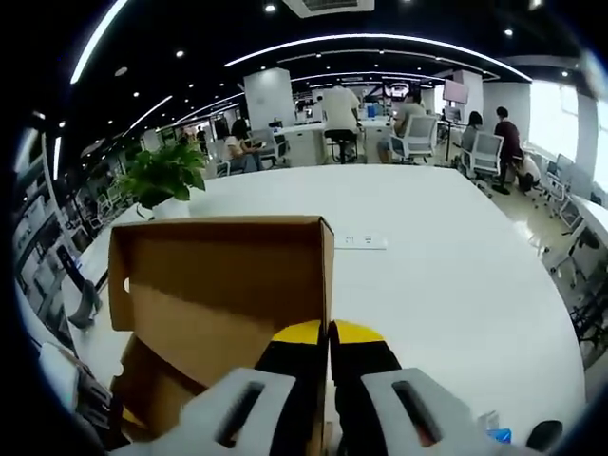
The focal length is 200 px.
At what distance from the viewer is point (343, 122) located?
223.2cm

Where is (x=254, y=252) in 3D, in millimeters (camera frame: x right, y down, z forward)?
(-50, 16, 147)

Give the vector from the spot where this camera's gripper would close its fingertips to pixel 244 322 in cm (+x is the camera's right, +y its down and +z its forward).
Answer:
(-6.9, 1.5, 0.9)

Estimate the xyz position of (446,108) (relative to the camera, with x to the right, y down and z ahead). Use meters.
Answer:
(2.003, -1.944, 2.245)

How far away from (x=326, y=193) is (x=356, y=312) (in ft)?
1.51

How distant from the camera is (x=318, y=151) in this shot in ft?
9.66

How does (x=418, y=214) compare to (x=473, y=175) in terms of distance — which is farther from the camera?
(x=473, y=175)

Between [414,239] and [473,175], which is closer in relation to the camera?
[414,239]

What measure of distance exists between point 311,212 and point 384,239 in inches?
9.20

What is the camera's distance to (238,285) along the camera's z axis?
14.5 cm

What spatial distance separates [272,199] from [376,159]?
8.251 ft

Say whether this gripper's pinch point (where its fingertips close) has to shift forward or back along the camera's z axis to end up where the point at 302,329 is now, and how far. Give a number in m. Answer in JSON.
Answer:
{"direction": "back", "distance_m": 0.033}

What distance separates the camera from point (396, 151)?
2.31m

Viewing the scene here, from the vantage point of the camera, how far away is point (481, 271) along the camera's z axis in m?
0.31

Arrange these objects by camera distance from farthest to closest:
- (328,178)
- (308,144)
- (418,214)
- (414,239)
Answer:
(308,144), (328,178), (418,214), (414,239)

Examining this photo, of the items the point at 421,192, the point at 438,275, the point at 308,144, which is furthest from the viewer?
the point at 308,144

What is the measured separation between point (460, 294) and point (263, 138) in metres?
3.25

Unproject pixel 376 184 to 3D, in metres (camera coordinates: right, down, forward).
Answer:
(0.210, -0.171, 0.698)

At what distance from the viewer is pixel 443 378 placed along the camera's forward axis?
0.18m

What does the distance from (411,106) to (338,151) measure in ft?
3.99

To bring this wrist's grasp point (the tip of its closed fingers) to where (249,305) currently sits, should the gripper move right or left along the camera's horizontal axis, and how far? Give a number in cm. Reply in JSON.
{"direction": "left", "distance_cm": 6.5}

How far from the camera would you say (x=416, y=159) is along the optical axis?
2.23 metres

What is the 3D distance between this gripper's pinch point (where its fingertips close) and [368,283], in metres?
0.23

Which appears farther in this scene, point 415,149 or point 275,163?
point 275,163

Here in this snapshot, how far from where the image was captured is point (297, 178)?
846 mm

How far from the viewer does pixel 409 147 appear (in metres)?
2.14

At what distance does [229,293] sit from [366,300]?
0.24 m
